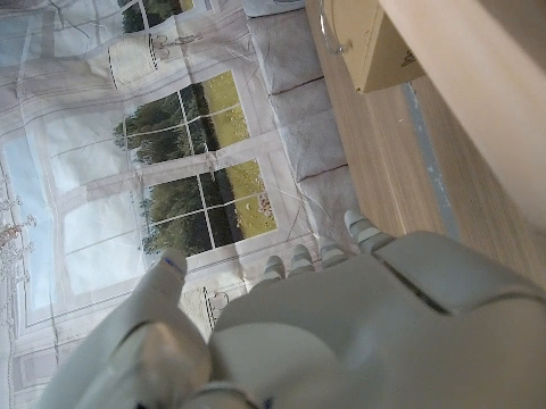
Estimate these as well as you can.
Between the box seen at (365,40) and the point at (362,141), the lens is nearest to the box seen at (365,40).
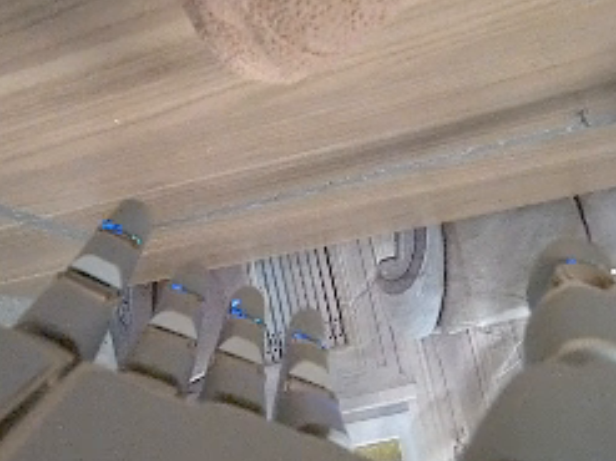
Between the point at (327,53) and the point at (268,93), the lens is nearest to the point at (327,53).
